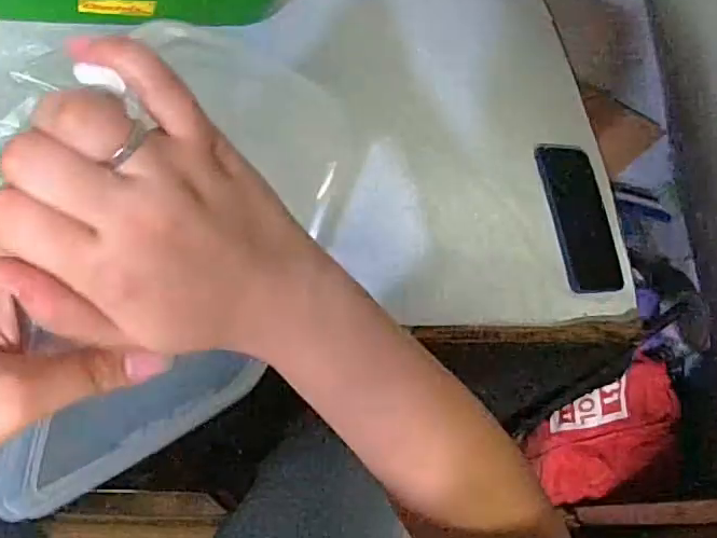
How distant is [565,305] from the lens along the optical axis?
68.6 centimetres

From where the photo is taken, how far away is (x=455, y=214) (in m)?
0.689

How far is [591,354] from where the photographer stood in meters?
0.799

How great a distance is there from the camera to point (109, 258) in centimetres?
19.6

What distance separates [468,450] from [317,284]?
110 mm

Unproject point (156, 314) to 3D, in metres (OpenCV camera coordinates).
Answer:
(-0.066, 0.015, 0.211)

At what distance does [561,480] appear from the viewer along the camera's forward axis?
1.342 m

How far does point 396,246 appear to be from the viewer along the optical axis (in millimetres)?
658

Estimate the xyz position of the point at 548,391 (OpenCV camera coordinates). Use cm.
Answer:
(25.5, 14.7, 83.6)

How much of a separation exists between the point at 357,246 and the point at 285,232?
39.5 cm

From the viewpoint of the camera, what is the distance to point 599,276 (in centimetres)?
71.4

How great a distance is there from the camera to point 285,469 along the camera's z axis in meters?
0.670

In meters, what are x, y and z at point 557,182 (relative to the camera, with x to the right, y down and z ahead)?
(0.233, -0.104, 0.737)

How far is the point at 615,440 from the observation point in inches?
51.09
